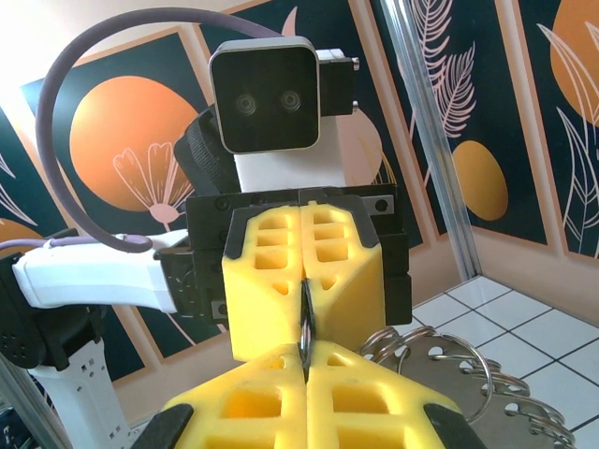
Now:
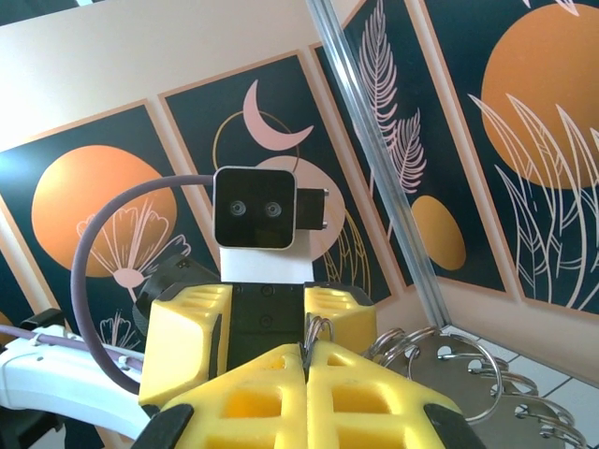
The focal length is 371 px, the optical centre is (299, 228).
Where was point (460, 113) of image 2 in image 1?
[524, 47]
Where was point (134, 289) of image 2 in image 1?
[169, 224]
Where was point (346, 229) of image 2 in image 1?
[382, 173]
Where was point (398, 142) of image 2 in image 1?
[445, 81]
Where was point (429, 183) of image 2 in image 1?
[476, 127]
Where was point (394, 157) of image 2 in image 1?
[439, 98]
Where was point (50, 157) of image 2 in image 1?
[84, 88]
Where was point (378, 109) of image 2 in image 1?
[427, 43]
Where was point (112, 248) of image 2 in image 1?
[148, 183]
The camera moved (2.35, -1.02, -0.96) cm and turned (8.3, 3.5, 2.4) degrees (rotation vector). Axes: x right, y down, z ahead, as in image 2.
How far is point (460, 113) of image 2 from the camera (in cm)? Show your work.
Same point in image 1: (524, 47)
Lens distortion: small
Without the rotation = (524, 47) rotated by (-8.3, -3.5, -2.4) degrees = (477, 106)
Disparity in x = 477 - 460 = 17 px
Pixels from centre = 477 - 299 = 178 px
Depth = (focal length × move right - pixels from centre × move ahead) / disparity = (371 × 2.35 - 178 × (-0.96)) / 17 = (871.85 - (-170.88)) / 17 = 1042.73 / 17 = 61.3 cm
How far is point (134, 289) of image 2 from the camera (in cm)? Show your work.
Same point in image 1: (169, 224)
Lens distortion: small
Without the rotation = (169, 224) rotated by (-8.3, -3.5, -2.4) degrees = (143, 285)
Disparity in x = 143 - 134 = 9 px, too small to triangulate
Depth by eye ≈ 75.4 cm
